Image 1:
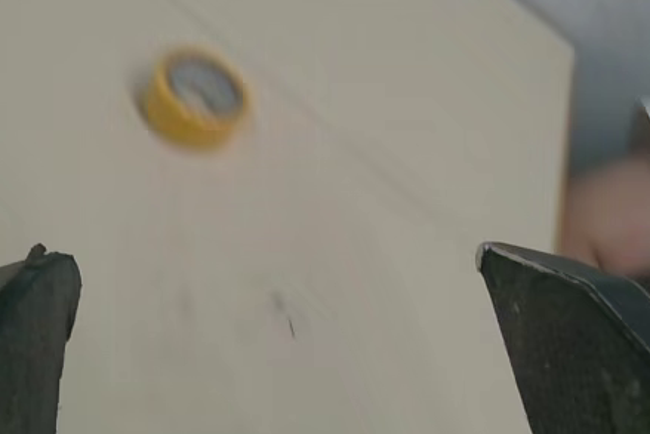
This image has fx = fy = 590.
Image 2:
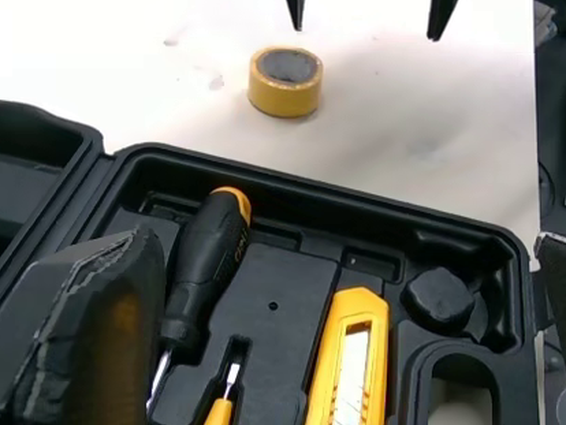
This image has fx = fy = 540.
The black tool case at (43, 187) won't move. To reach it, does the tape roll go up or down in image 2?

down

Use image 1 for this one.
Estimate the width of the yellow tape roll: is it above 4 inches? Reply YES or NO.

NO

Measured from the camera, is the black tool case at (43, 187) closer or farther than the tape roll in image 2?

closer

